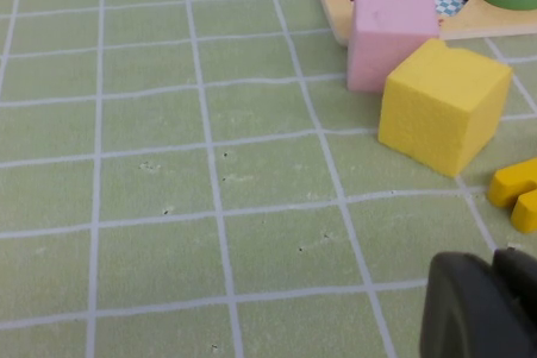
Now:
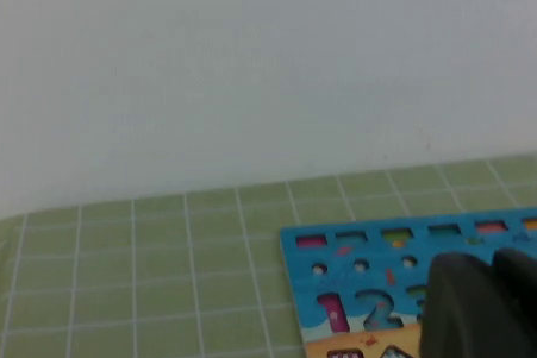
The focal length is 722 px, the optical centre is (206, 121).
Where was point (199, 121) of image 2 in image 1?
out of view
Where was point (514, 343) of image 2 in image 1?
on the gripper
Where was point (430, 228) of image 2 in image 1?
out of view
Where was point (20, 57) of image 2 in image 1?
out of view
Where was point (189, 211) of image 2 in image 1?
out of view
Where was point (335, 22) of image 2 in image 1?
out of view
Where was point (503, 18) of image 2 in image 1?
out of view
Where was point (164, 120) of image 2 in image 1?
out of view
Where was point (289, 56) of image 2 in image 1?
out of view
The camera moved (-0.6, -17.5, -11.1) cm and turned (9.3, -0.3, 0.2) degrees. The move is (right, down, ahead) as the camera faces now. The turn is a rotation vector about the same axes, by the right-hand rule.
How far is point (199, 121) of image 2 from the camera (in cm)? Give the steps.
Same point in image 1: out of view, so can't triangulate
Estimated depth ≈ 68.9 cm
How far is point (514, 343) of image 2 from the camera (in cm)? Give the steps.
Same point in image 1: it moves with the camera, so can't triangulate
Estimated depth ≈ 8.4 cm
